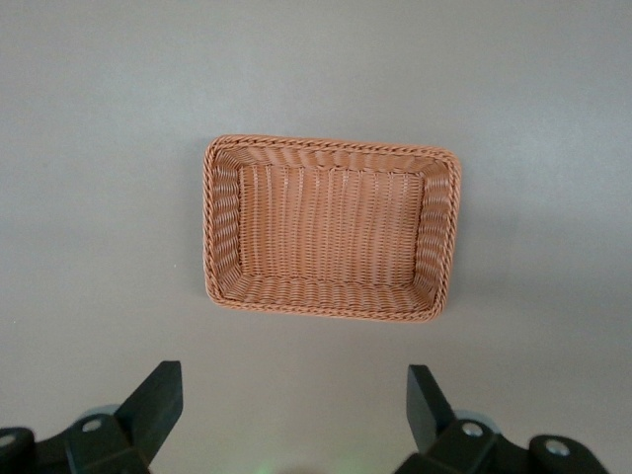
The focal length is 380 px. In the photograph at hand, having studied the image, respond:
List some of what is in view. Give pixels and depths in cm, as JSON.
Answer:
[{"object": "brown basket", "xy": [331, 147], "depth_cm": 50.8}]

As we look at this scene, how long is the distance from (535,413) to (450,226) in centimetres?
38.1

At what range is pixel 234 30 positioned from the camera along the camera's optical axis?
1.761 feet

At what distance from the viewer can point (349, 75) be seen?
544 millimetres

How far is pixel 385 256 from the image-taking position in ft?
1.939

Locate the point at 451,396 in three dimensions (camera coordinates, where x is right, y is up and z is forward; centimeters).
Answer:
(22.3, -26.1, 63.9)

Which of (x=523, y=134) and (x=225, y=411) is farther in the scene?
(x=225, y=411)

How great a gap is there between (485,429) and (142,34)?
633mm

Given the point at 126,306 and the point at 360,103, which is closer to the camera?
the point at 360,103

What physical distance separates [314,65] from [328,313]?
355mm

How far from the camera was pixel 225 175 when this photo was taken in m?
0.547

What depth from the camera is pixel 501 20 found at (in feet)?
1.712

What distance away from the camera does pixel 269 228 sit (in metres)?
0.589

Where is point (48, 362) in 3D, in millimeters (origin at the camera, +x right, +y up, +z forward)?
(-466, -210, 653)

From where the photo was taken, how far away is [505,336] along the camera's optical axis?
2.014 ft

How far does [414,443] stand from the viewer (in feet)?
2.164

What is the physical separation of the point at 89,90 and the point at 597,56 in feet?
2.387

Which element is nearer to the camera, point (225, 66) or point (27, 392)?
point (225, 66)
